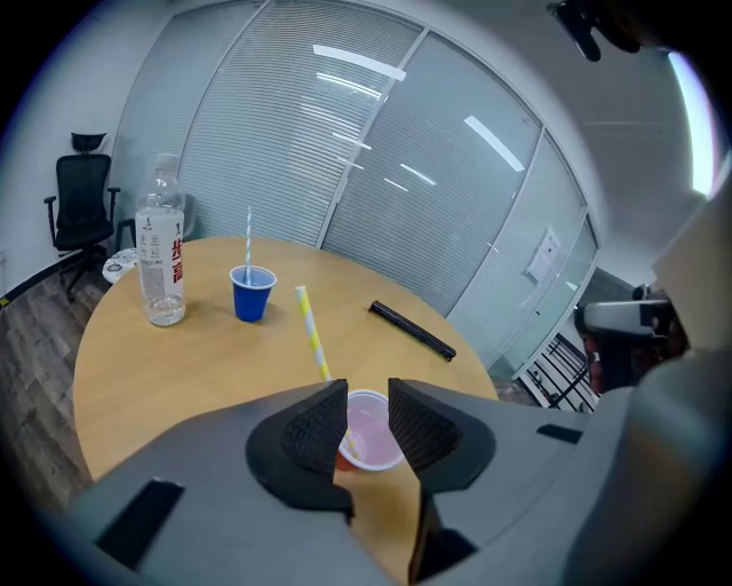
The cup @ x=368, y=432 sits 0.142 m from the camera.
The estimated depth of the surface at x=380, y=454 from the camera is 0.129 m.
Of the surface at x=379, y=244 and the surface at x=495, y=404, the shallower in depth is the surface at x=495, y=404.
